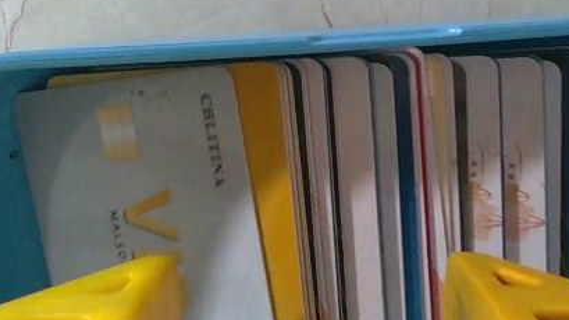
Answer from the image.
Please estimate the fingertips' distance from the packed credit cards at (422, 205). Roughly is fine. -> 3 cm
